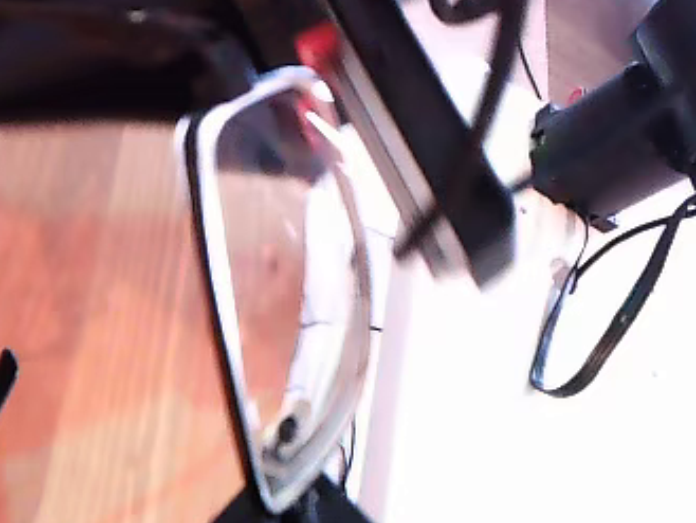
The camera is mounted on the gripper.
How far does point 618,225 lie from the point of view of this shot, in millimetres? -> about 534 millimetres
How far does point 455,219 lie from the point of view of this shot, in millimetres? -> about 160 millimetres
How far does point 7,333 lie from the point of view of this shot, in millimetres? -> about 307 millimetres
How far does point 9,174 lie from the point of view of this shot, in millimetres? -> about 328 millimetres
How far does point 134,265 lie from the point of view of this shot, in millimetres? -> about 347 millimetres
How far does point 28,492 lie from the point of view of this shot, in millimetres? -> about 292 millimetres
